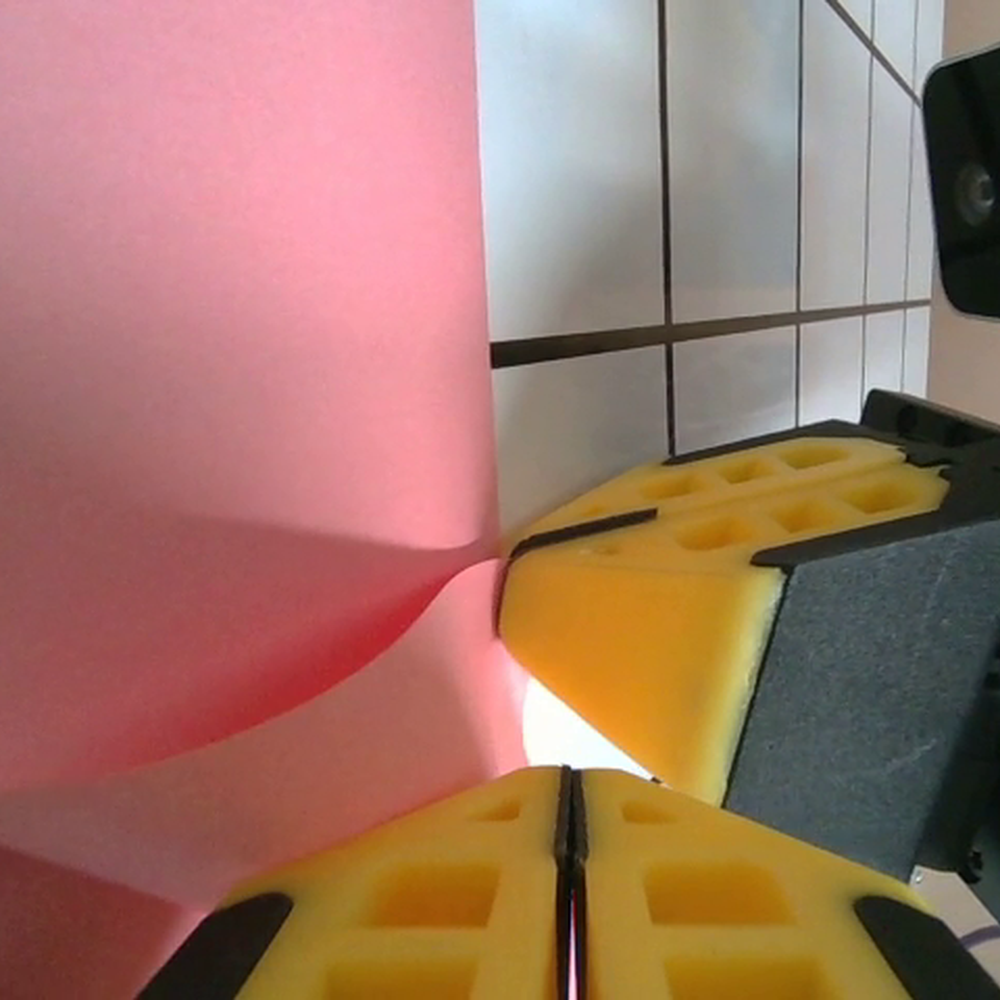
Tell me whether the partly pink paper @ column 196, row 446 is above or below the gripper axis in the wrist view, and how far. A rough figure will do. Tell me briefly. Should be 4cm up.
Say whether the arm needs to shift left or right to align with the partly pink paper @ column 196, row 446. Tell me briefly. From what I can see, left.
